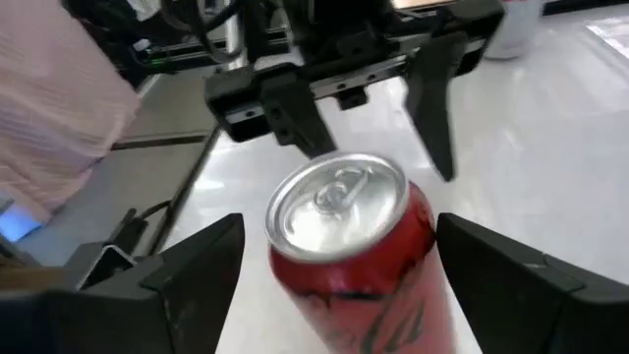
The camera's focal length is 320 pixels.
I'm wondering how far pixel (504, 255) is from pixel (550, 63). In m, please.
About 0.390 m
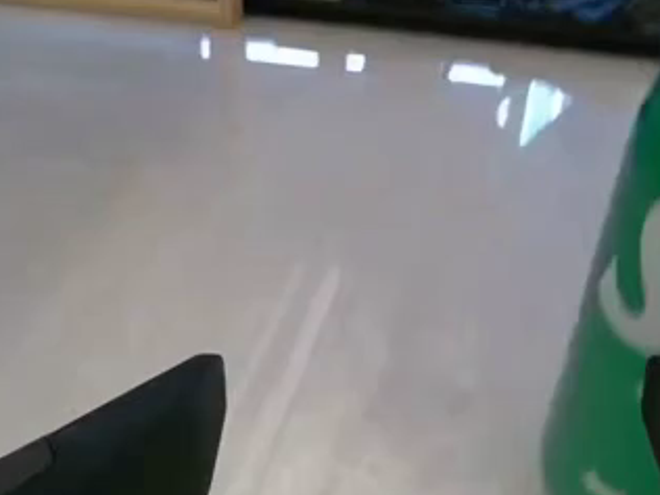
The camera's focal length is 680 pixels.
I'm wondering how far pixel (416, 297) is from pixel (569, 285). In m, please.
About 0.058 m
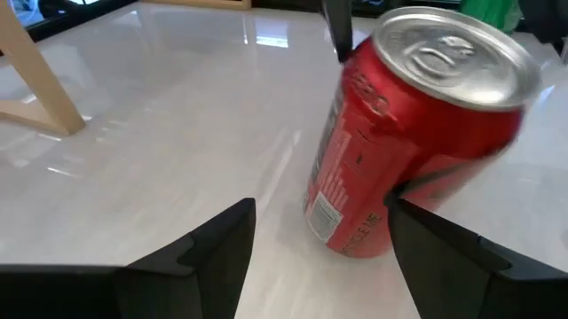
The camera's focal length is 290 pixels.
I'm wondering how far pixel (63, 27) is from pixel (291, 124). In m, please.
About 0.468 m
